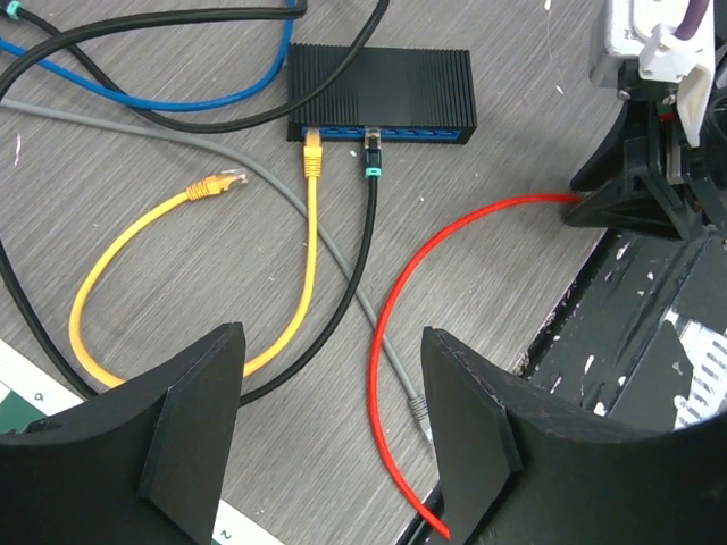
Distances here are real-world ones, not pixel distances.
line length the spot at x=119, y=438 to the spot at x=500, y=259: 13.4 in.
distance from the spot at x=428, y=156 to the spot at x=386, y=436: 8.3 in.
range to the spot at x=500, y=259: 14.7 in.
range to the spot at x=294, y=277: 13.6 in.
